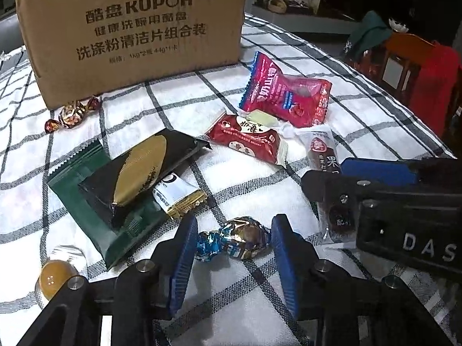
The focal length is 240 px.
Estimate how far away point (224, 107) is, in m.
0.22
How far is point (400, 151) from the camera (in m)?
0.20
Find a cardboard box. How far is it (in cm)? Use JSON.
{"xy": [136, 25], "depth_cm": 18.7}
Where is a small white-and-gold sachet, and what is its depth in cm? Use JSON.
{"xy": [179, 194], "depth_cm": 13.3}
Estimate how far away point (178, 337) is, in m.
0.09
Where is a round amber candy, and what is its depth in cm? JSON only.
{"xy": [56, 278], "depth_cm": 8.9}
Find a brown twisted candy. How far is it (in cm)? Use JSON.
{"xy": [74, 116], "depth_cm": 18.1}
